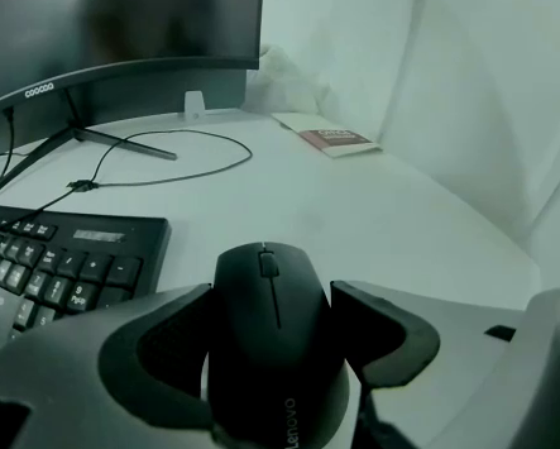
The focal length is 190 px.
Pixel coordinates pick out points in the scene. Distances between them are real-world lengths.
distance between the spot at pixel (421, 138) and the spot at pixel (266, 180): 29.2 cm
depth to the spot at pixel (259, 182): 19.6 cm
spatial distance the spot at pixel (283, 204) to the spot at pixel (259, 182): 4.0 cm
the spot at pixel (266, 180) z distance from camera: 20.1 cm
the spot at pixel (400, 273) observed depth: 14.0 cm
